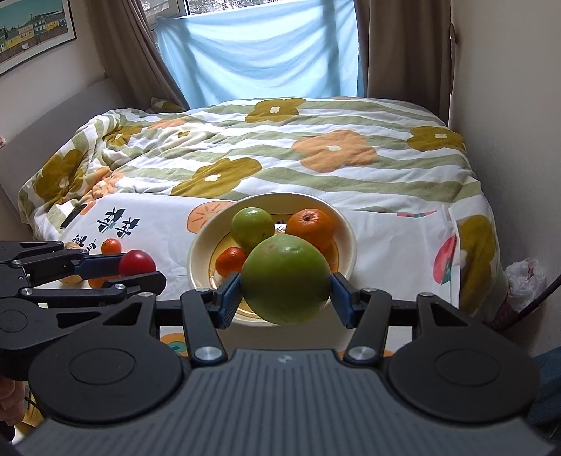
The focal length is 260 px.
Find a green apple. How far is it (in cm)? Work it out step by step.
Position in the image: (252, 223)
Opposite edges: (233, 239), (269, 214)
Size in pixels = sqrt((269 - 233)**2 + (239 - 214)**2) = 44 px
Actual size ~ 5.4 cm
Distance = focal length * actual size / size in pixels = 260 * 5.4 / 44 = 31.9 cm
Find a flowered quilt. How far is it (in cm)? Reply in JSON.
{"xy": [359, 154], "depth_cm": 82.2}
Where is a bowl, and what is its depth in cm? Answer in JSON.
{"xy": [213, 239], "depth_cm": 34.7}
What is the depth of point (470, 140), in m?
0.927
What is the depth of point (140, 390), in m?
0.039
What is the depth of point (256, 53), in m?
1.388
